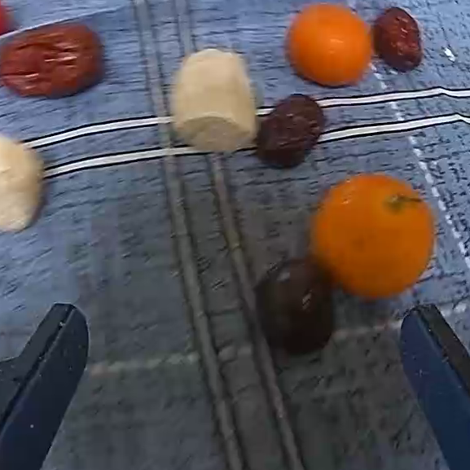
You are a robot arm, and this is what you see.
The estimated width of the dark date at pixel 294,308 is 0.020 m.
